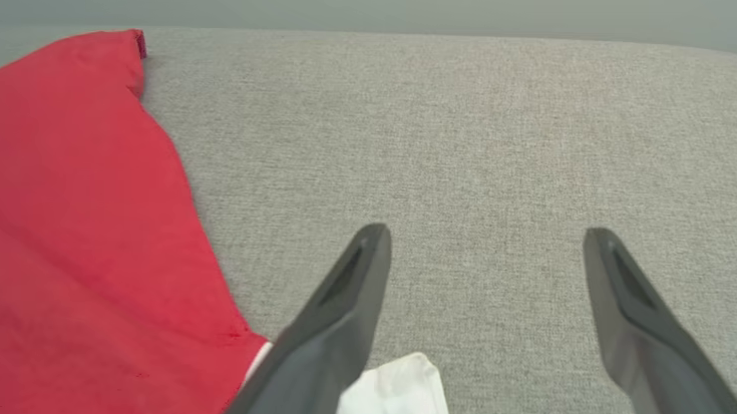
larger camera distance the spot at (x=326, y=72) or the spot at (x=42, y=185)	the spot at (x=326, y=72)
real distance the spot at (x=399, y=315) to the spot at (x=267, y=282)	2.3 inches
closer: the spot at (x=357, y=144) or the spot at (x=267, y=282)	the spot at (x=267, y=282)
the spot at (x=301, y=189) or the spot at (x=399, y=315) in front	the spot at (x=399, y=315)
